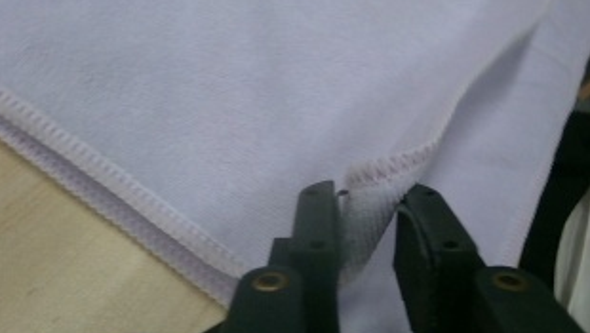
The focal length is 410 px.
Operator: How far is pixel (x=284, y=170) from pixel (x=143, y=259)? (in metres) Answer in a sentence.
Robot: They're about 0.048 metres apart.
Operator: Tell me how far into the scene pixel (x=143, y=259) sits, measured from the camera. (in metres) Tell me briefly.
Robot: Looks like 0.102 metres.
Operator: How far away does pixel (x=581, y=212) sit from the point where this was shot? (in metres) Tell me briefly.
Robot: About 0.237 metres from the camera.
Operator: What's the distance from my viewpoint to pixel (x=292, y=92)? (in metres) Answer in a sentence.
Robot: I'd say 0.152 metres.
